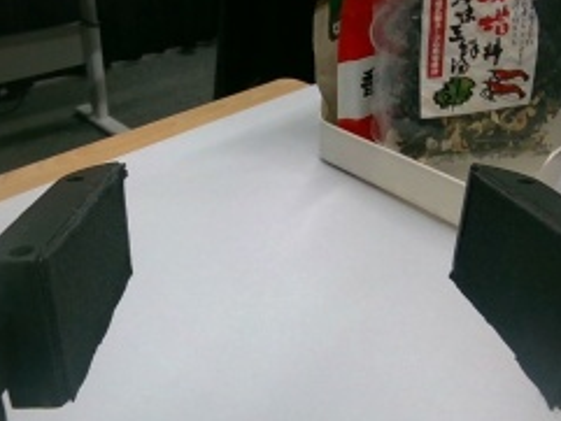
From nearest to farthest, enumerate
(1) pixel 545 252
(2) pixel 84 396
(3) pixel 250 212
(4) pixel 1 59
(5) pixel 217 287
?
1. (1) pixel 545 252
2. (2) pixel 84 396
3. (5) pixel 217 287
4. (3) pixel 250 212
5. (4) pixel 1 59

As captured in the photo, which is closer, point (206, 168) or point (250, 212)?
point (250, 212)

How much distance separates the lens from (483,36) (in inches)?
17.18

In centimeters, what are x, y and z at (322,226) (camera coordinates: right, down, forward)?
(3.8, 1.5, 46.3)

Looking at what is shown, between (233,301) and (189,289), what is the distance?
0.04 meters

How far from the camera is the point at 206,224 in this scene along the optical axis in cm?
44.8

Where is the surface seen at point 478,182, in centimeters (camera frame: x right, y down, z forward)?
(4.1, -0.6, 10.8)

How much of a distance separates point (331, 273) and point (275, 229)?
0.233ft

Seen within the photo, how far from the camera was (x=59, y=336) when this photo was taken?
0.08 m

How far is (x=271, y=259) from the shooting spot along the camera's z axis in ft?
1.37

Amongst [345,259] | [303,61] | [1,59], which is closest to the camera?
[345,259]

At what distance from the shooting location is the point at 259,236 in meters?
0.44

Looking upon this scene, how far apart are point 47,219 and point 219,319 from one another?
283mm

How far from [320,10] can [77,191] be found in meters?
0.43

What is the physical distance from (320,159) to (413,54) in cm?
16.3

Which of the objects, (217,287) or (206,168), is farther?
(206,168)

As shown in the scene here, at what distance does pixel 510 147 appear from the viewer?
19.45 inches

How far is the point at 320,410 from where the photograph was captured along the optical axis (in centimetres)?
30.4

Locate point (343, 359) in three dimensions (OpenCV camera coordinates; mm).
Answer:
(42, 100, 339)

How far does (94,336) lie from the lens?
91 millimetres

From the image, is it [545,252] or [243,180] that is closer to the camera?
[545,252]

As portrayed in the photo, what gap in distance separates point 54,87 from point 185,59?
72.3cm

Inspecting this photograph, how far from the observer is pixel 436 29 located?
432 mm
